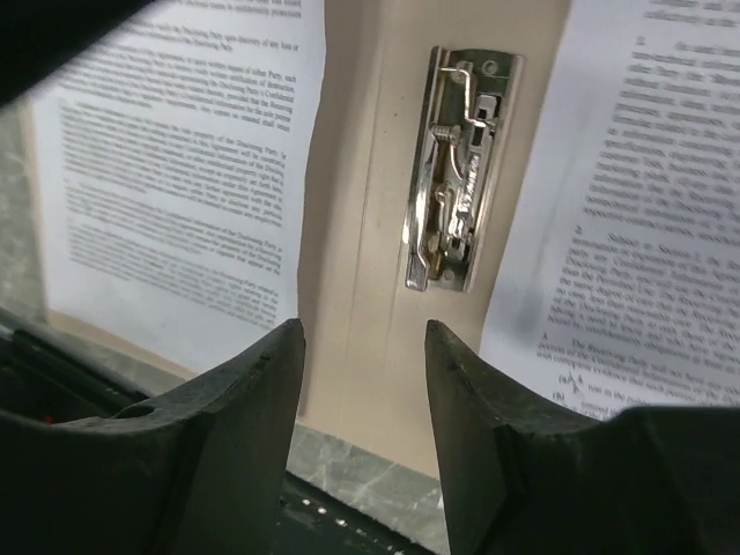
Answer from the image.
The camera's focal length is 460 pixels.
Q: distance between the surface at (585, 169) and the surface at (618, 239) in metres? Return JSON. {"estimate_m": 0.030}
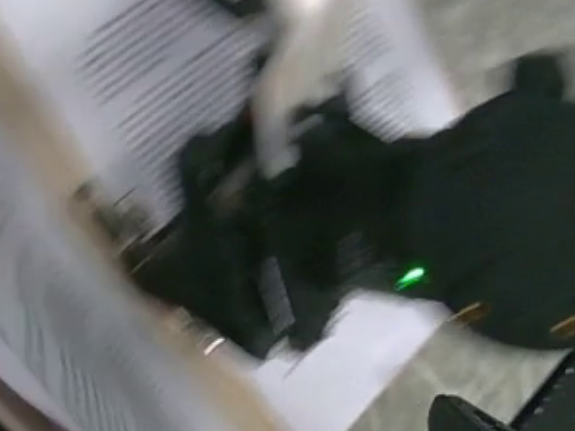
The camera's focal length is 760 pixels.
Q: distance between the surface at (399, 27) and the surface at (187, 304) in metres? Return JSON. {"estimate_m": 0.219}
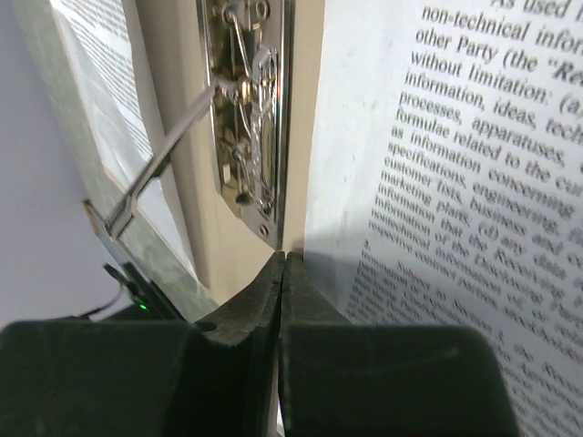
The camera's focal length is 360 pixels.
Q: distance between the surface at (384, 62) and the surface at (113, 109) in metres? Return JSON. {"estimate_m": 0.247}
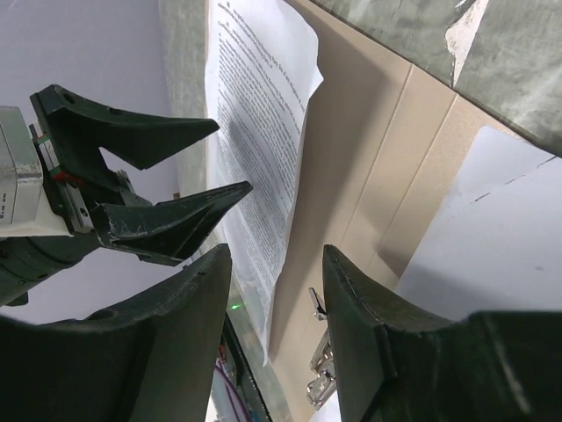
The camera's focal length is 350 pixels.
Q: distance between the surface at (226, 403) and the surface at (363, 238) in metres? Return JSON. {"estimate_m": 0.605}
